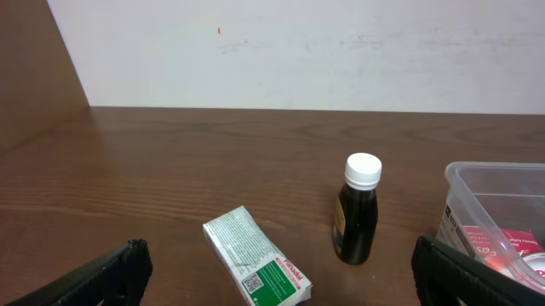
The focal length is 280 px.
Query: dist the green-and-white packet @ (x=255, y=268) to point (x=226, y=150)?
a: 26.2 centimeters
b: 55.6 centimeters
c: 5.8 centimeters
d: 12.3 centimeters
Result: a: 26.2 centimeters
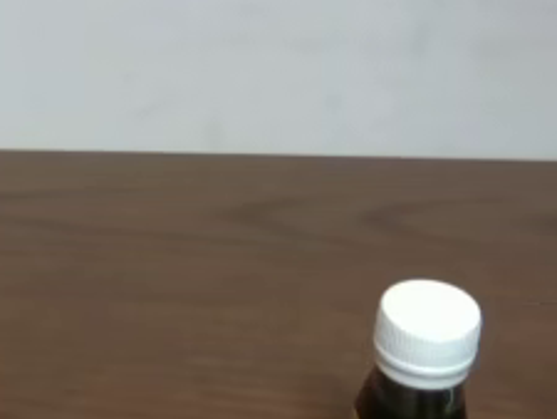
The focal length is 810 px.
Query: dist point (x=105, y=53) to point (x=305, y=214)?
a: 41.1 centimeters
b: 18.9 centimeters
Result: b: 18.9 centimeters
